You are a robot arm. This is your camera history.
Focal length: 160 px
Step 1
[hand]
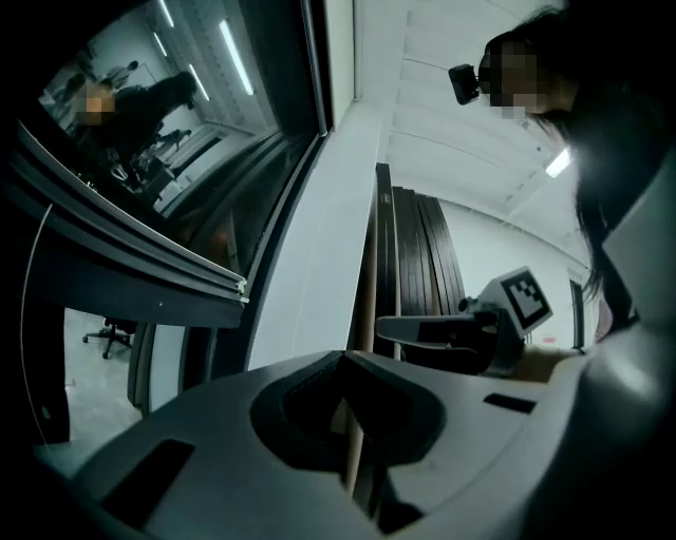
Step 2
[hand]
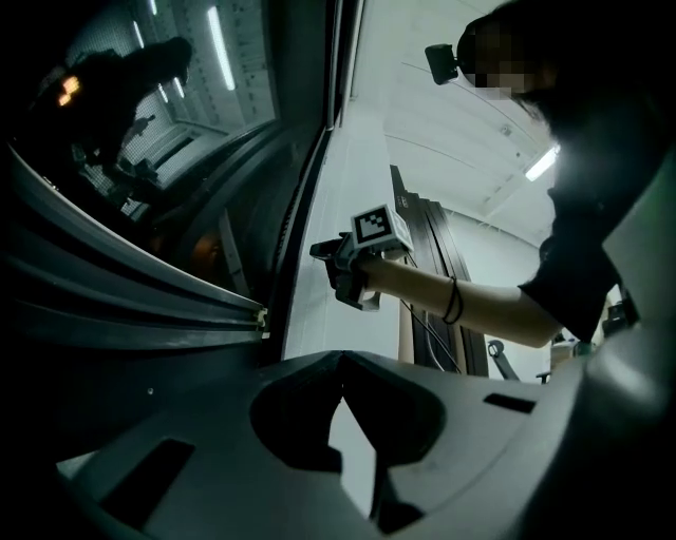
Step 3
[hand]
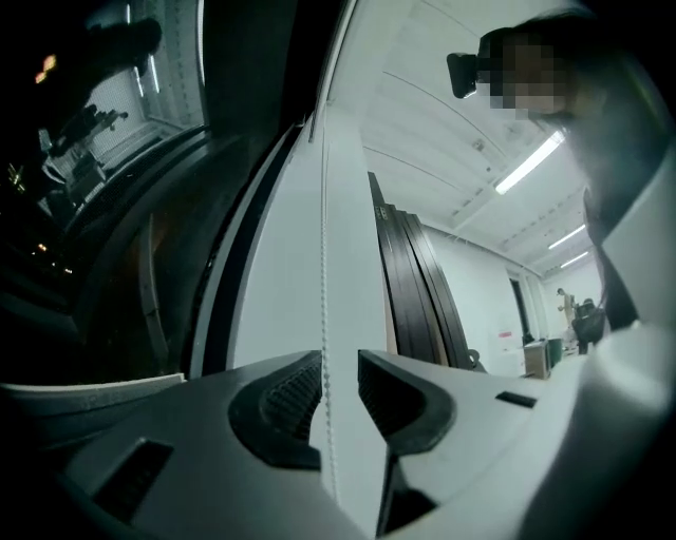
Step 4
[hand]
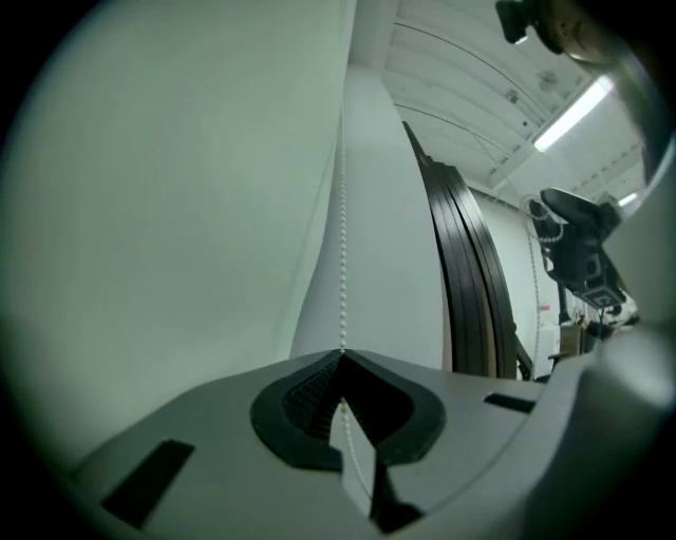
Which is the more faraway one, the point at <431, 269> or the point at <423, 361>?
the point at <431, 269>
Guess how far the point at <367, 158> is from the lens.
11.5 inches
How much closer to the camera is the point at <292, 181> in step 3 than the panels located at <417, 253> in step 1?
10.9 inches
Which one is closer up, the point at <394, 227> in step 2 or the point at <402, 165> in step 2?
the point at <394, 227> in step 2
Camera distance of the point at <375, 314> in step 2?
13.8 inches
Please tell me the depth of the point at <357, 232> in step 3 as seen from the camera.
13.9 inches
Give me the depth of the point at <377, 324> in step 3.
10.9 inches
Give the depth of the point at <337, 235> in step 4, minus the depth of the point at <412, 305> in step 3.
-10.9 inches
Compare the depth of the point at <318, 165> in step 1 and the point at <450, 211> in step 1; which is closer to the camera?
the point at <318, 165> in step 1
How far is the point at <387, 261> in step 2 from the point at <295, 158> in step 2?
13.3 inches
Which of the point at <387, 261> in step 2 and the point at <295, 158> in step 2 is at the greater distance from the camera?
the point at <295, 158> in step 2
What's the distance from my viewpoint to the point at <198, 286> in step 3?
6.2 inches
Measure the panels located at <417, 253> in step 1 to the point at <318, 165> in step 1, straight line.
22.5 inches
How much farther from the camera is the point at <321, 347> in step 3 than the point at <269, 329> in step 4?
1.5 inches
